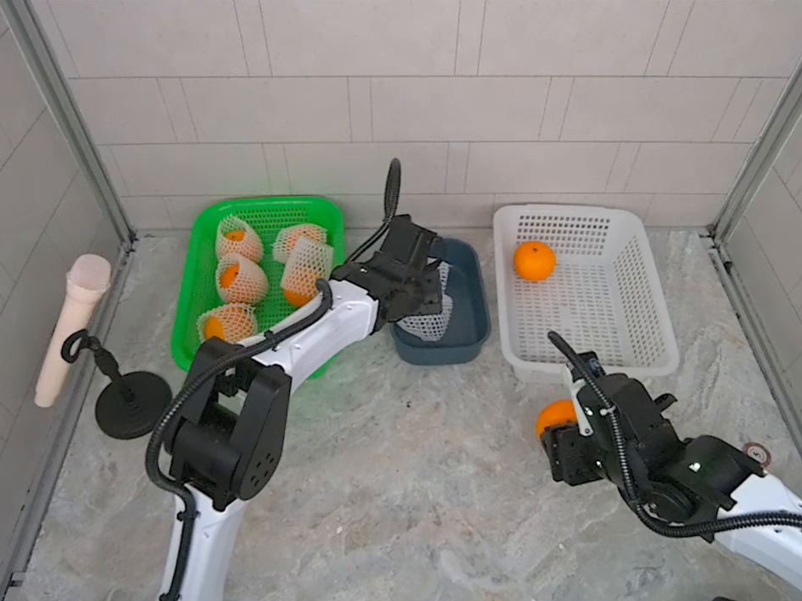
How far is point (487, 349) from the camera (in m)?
1.05
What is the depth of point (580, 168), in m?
1.17
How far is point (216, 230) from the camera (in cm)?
111.4
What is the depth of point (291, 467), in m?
0.92
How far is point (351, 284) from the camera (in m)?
0.71
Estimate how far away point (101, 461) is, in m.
0.92
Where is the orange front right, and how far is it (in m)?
(534, 261), 1.122 m
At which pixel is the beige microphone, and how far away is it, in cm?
(88, 275), 76.3 cm
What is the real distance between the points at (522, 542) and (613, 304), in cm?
45.7
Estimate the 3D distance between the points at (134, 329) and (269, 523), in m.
0.43
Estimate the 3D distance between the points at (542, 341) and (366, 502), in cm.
39.6
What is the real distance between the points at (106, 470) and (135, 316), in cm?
28.0
